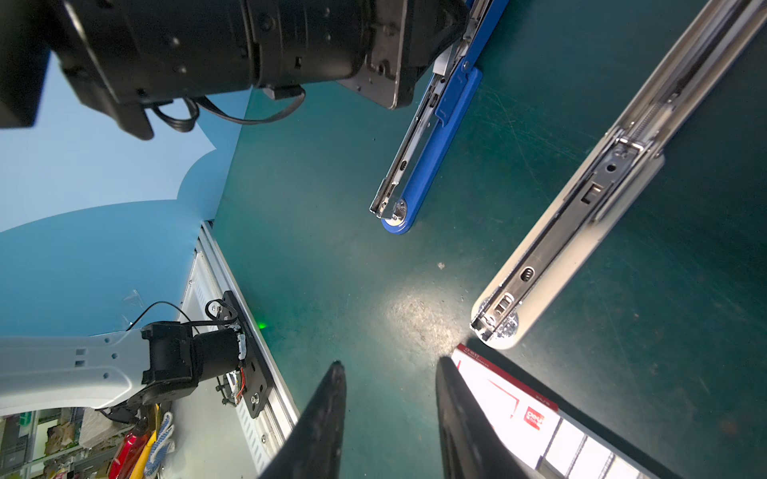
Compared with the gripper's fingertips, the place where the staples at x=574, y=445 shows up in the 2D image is lower.
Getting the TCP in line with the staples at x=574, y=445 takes 11.7 centimetres right and 10.1 centimetres down.
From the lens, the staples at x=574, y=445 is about 16.4 centimetres away.
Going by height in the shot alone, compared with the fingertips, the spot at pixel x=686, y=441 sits lower.
